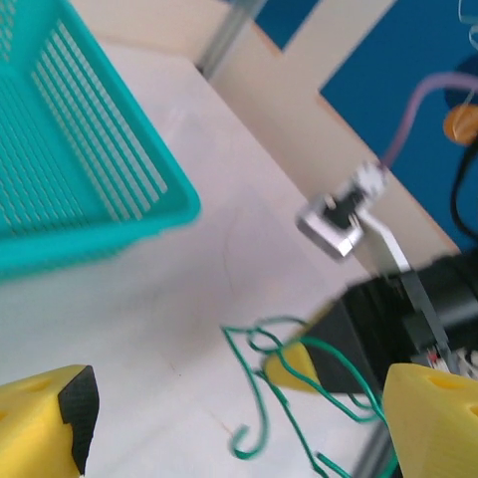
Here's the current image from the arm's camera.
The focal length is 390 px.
how far in front of the tool tip is the green basket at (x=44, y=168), along the approach
[1] 463 mm [2] 233 mm [3] 328 mm
3

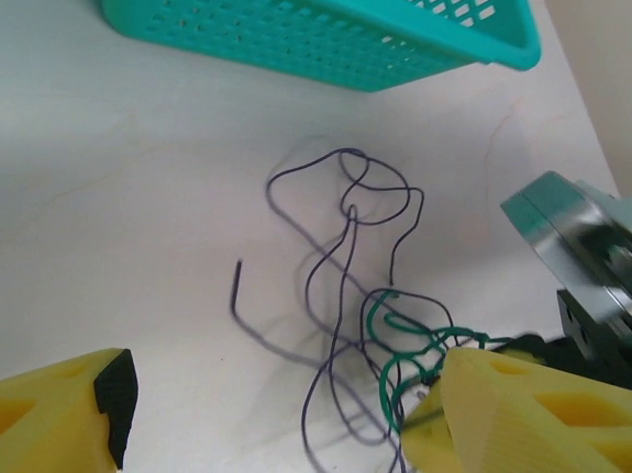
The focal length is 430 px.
how far in front of the tool tip is the green basket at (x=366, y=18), along the approach
[1] 65 mm [2] 36 mm [3] 118 mm
3

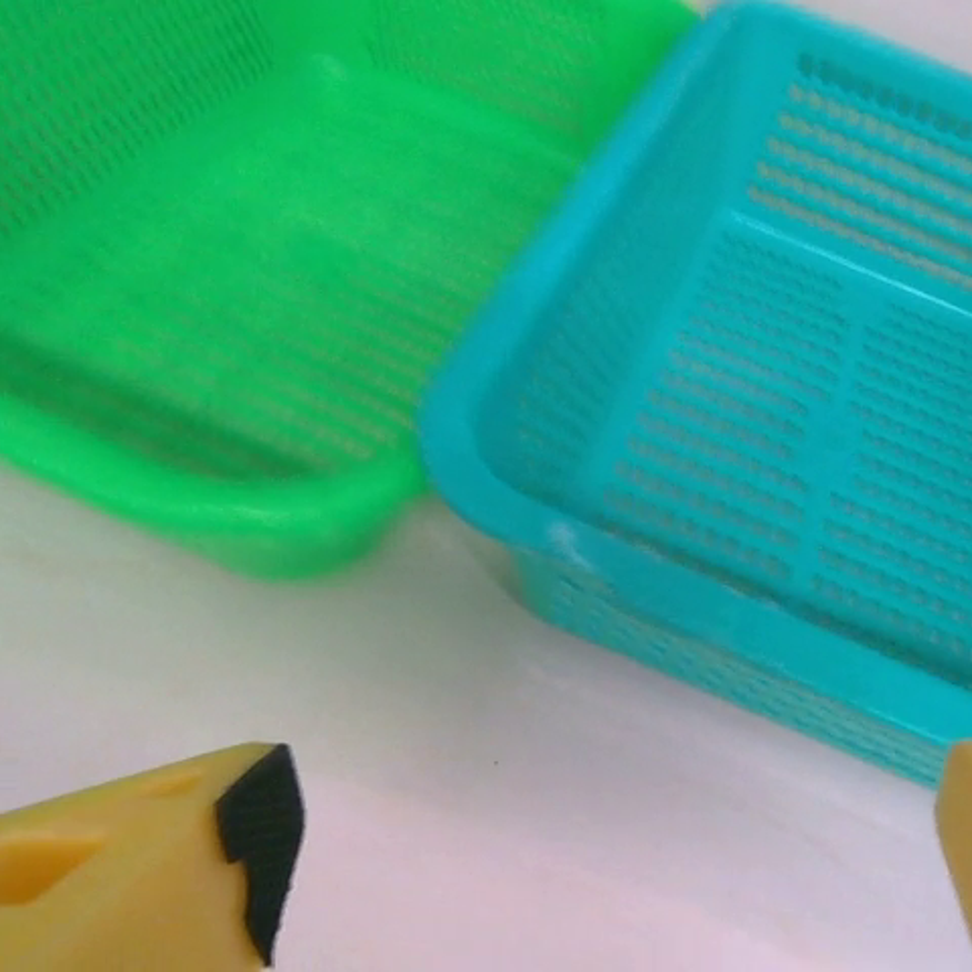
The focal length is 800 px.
how far in front of the tool tip is the green basket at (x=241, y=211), along the approach
[1] 689 mm [2] 321 mm
2

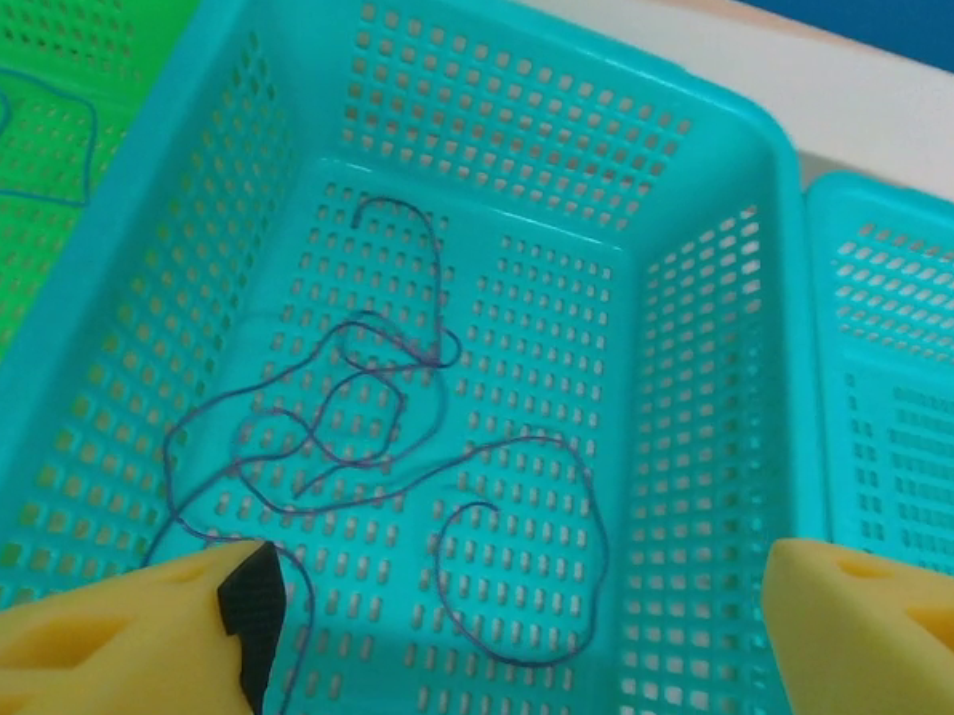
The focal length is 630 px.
how far in front of the tool tip is the green basket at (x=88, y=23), along the approach
[1] 24 mm [2] 254 mm [3] 116 mm [4] 53 mm
2

